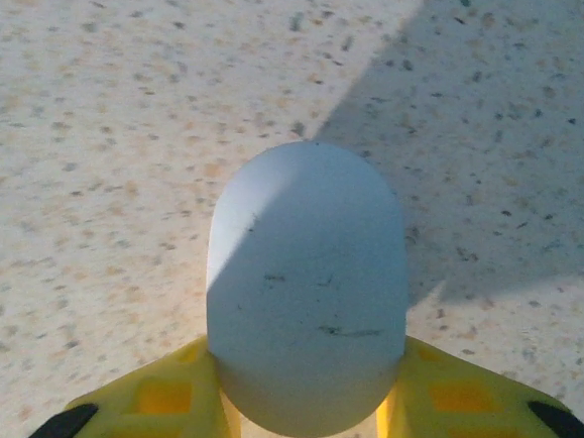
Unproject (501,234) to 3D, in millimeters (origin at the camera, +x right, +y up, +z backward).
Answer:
(55, -4, -101)

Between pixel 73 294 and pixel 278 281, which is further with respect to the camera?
pixel 73 294

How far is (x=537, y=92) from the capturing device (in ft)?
0.34

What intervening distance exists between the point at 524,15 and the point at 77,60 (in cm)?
13.0

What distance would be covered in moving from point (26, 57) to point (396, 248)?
0.12 metres

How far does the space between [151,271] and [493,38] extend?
0.12 metres

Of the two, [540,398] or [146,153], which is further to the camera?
[146,153]

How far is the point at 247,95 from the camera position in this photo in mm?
112

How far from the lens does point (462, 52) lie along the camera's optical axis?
10.7cm

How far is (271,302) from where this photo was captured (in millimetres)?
77

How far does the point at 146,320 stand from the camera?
110 mm

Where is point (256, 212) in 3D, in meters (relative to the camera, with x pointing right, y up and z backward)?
(-0.007, 0.001, -0.079)

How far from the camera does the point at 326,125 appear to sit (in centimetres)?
10.9

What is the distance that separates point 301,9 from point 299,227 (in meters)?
0.07

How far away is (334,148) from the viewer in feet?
0.27

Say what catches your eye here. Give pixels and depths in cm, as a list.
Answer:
- white pill-shaped charging case (305,283): 7.6 cm

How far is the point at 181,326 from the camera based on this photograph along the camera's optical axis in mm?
109
